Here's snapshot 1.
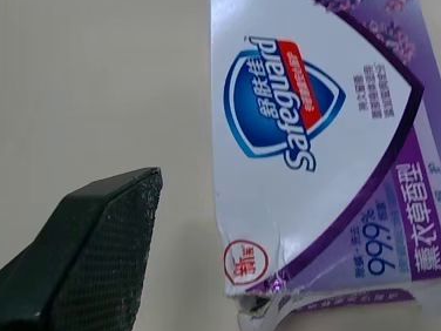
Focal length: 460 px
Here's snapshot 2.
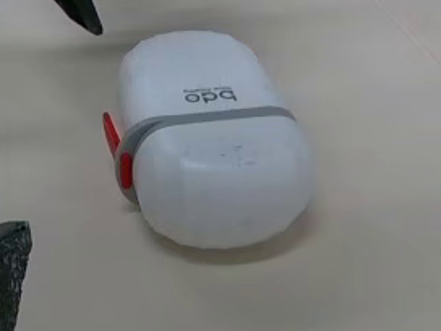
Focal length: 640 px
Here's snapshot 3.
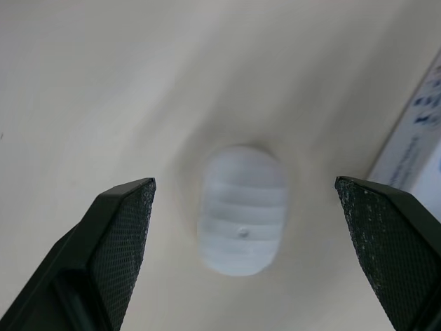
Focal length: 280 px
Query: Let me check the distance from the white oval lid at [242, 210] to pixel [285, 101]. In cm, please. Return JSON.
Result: {"estimate_cm": 6}
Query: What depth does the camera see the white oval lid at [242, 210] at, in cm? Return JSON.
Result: {"estimate_cm": 13}
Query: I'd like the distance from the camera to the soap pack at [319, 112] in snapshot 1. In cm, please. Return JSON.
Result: {"estimate_cm": 11}
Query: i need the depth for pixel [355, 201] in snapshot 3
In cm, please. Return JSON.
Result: {"estimate_cm": 9}
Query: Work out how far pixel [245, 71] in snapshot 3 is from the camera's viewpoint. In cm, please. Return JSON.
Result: {"estimate_cm": 13}
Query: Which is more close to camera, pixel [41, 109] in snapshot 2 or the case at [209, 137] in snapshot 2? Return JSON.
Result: {"estimate": "case at [209, 137] in snapshot 2"}
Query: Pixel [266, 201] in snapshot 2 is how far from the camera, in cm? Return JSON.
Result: {"estimate_cm": 22}
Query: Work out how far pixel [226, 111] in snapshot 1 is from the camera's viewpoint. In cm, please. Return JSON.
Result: {"estimate_cm": 11}
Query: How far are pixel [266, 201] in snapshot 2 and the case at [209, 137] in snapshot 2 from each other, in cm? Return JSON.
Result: {"estimate_cm": 3}
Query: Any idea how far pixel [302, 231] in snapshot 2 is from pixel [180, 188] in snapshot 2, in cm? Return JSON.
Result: {"estimate_cm": 6}
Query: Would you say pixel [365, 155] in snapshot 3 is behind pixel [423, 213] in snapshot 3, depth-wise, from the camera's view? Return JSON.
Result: {"estimate": true}
